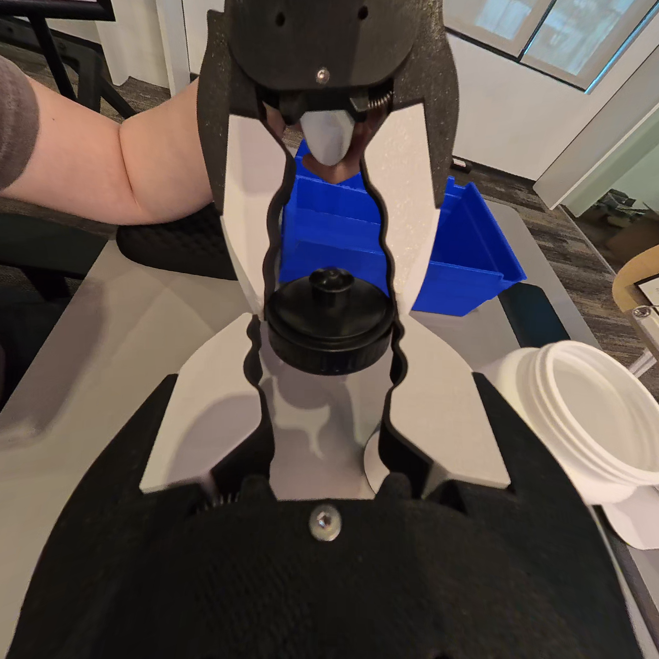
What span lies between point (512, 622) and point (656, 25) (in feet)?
12.287

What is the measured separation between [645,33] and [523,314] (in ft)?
10.792

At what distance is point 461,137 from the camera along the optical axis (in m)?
2.542

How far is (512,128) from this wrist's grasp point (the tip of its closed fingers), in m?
3.400

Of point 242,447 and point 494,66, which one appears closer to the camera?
point 242,447

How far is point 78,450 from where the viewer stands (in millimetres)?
222

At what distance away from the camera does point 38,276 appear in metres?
0.466

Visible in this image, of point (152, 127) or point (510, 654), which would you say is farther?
point (152, 127)

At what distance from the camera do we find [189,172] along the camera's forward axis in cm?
27.8

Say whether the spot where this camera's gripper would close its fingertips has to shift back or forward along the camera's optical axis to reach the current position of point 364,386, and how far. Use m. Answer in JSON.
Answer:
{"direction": "forward", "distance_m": 0.173}

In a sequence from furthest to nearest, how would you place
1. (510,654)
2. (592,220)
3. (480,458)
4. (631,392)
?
(592,220)
(631,392)
(480,458)
(510,654)

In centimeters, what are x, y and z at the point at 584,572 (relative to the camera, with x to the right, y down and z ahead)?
(4.4, 4.2, 4.7)

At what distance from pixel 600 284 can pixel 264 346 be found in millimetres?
2905

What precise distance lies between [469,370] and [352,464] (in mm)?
215

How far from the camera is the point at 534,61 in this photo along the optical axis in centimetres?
217.7

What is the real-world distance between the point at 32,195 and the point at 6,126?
0.063 metres

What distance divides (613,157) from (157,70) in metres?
3.834

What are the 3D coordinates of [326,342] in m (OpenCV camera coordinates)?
(-0.001, 0.006, 0.120)

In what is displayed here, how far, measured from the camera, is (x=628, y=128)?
217.8 cm

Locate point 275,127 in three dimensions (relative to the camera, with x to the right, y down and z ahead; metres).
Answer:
(-0.031, -0.114, 0.157)

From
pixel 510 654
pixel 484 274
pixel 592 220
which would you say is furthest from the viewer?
pixel 592 220

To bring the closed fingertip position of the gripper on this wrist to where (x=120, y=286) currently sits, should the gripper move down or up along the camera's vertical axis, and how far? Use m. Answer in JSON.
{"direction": "up", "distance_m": 0.041}

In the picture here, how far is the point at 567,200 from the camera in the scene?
286.1 cm

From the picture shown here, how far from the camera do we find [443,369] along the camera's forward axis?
9.2 cm

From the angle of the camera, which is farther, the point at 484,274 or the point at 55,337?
the point at 484,274

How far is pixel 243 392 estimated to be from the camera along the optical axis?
0.273 ft

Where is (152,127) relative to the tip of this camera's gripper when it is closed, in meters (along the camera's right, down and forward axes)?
(-0.167, -0.186, 0.118)
